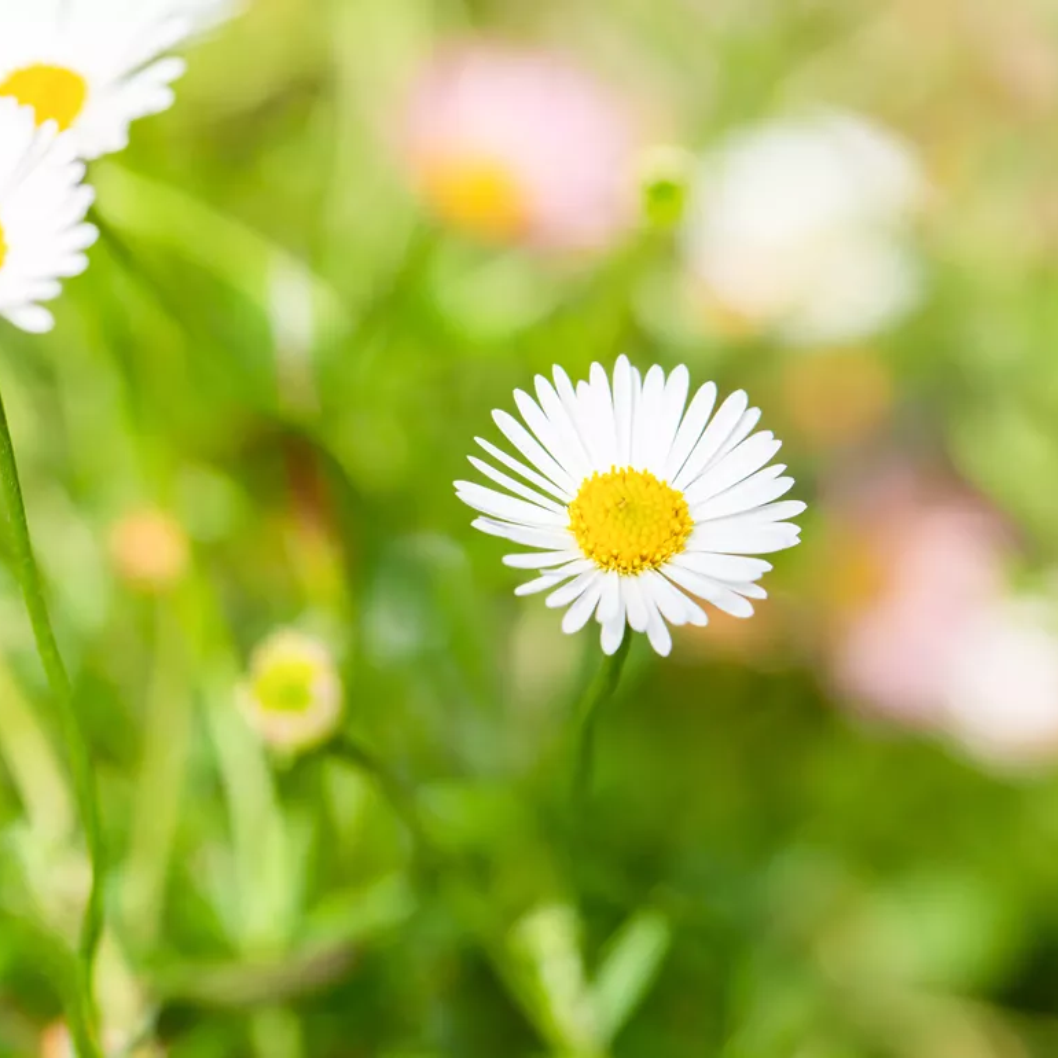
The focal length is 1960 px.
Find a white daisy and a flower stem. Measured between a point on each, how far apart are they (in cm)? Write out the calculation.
White daisy: at (636, 500), depth ≈ 11.8 cm
Flower stem: at (52, 676), depth ≈ 11.4 cm
Offset across the image ≈ 3.5 cm
Depth offset = 11.8 - 11.4 = 0.4 cm
Total distance = √(offset across the image² + depth offset²) = √(3.5² + 0.4²) = 3.5 cm
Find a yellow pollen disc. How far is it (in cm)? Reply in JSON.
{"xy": [629, 520], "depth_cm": 11.7}
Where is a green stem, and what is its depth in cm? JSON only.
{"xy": [587, 719], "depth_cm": 12.2}
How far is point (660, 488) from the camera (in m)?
0.119
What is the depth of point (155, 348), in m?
0.174
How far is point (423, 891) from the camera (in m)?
0.155
